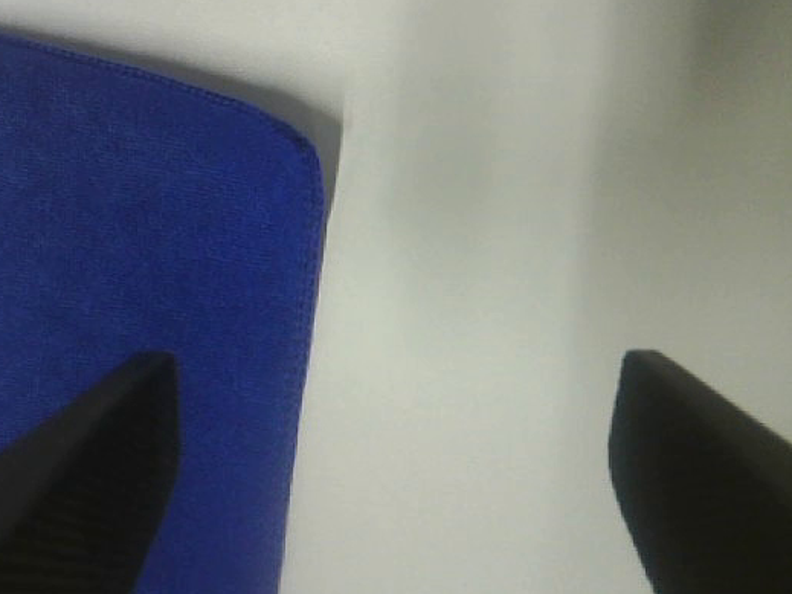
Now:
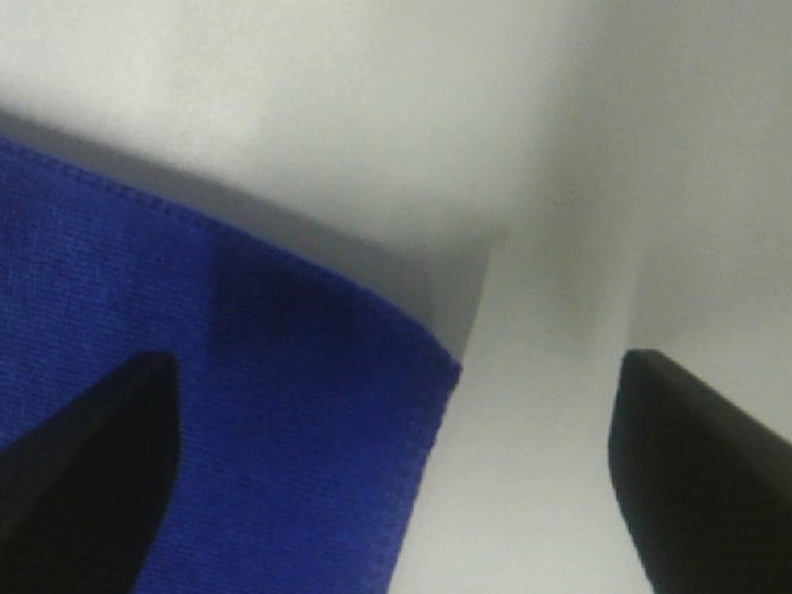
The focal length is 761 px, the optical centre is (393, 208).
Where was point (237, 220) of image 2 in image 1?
[180, 83]
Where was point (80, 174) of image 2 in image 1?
[79, 63]
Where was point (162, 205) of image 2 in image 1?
[130, 76]
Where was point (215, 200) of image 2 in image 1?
[165, 72]
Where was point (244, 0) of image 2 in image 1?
out of view
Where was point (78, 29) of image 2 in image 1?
out of view
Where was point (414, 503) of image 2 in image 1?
[318, 262]
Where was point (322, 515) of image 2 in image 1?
[260, 276]
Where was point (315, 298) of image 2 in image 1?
[233, 127]
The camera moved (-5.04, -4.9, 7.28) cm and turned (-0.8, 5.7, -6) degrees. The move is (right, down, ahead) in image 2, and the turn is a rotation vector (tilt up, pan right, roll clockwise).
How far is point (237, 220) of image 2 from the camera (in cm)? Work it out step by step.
Match in image 1: (180, 83)
Lens distortion: small
Corrected for the turn = (180, 83) rotated by (0.8, -5.7, 6) degrees = (111, 41)
Disparity in y = 41 − 220 = -179 px
Pixels from centre = 41 − 208 = -167 px
Depth = (focal length × move down − pixels from centre × move ahead) ÷ disparity = (761 × (-4.9) − (-167) × 7.28) ÷ (-179) = (-3728.9 − (-1215.76)) ÷ (-179) = -2513.14 ÷ (-179) = 14.0 cm
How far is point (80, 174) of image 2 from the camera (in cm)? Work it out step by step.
Match in image 1: (79, 63)
Lens distortion: small
Corrected for the turn = (79, 63) rotated by (0.8, -5.7, 6) degrees = (4, 7)
Disparity in y = 7 − 174 = -167 px
Pixels from centre = 7 − 208 = -201 px
Depth = (focal length × move down − pixels from centre × move ahead) ÷ disparity = (761 × (-4.9) − (-201) × 7.28) ÷ (-167) = (-3728.9 − (-1463.28)) ÷ (-167) = -2265.62 ÷ (-167) = 13.6 cm
